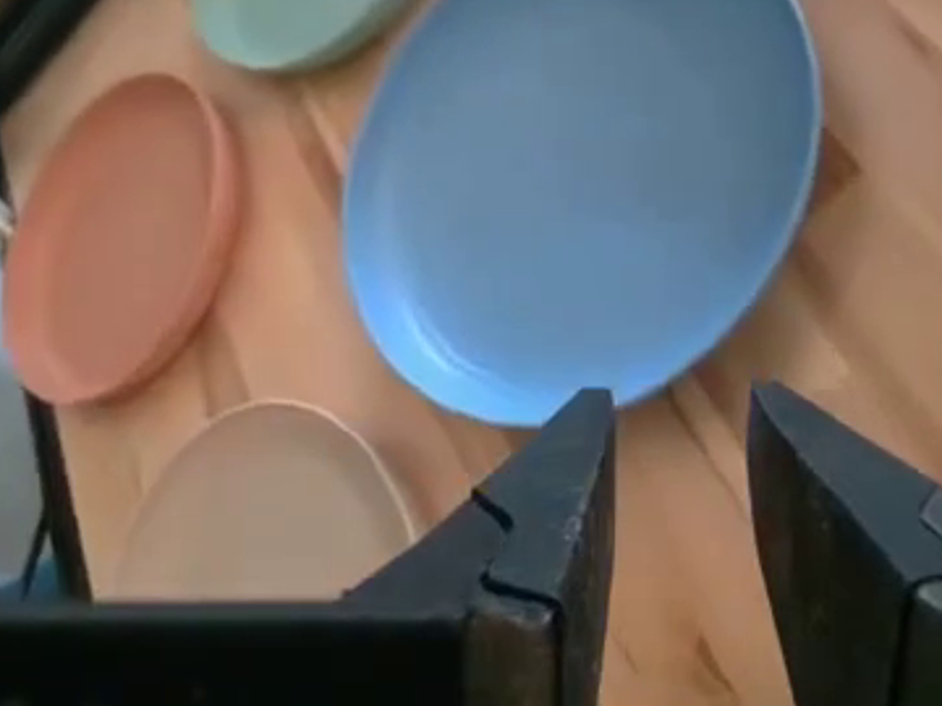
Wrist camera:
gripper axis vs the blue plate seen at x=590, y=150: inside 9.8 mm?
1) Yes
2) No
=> 2
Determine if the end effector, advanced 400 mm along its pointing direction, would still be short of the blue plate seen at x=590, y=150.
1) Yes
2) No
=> 2
